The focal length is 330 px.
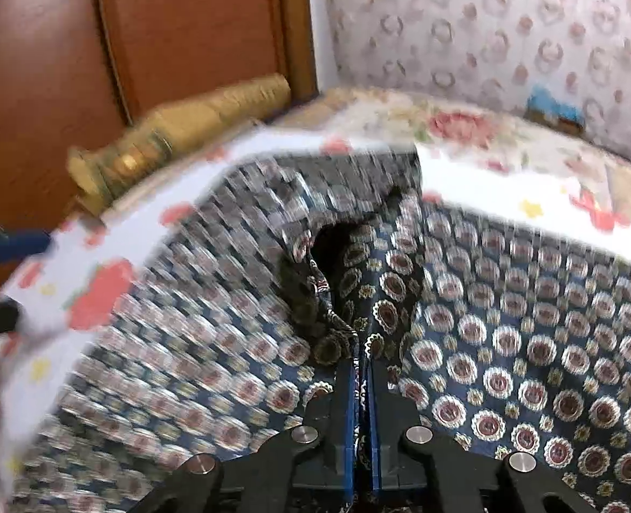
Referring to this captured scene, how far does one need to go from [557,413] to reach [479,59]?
1861 mm

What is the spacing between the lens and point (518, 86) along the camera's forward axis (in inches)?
53.57

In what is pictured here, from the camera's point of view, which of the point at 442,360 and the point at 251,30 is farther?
the point at 251,30

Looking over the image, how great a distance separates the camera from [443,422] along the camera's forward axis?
12.6 cm

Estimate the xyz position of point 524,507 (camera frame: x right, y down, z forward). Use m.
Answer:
(0.039, 0.048, 0.041)

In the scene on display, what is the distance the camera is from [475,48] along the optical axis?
1.373 m

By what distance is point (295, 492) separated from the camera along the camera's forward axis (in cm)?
6.0

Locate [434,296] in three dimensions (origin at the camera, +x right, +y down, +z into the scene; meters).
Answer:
(0.065, 0.022, 0.175)

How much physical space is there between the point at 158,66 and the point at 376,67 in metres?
1.363

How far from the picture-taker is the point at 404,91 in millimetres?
1749

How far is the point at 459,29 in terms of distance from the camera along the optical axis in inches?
53.27

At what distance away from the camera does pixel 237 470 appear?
0.064m

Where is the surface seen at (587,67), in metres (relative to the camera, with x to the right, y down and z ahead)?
(1.297, -1.012, 1.057)

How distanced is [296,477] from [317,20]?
224.0cm

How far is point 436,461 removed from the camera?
0.060 m

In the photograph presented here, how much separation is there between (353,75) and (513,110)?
3.172ft

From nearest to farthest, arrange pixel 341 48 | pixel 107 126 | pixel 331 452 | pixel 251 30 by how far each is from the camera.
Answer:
pixel 331 452 → pixel 107 126 → pixel 251 30 → pixel 341 48

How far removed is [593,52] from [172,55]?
1830 millimetres

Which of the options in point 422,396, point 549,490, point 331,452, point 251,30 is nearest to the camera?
point 549,490

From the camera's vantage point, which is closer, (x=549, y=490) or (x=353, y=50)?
(x=549, y=490)

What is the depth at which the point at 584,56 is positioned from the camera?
40.71 inches

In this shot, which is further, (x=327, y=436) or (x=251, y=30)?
(x=251, y=30)

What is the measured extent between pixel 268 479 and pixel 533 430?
124mm
